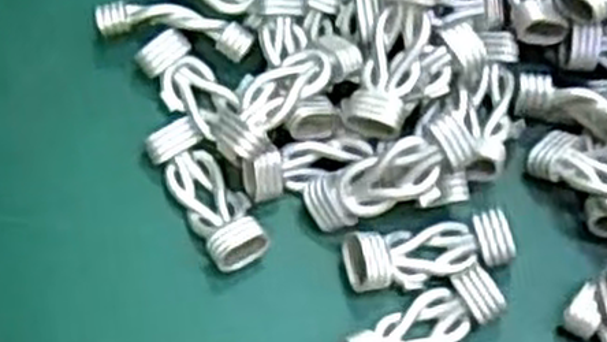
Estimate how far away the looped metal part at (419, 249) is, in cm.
28.0
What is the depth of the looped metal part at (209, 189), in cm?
28.6
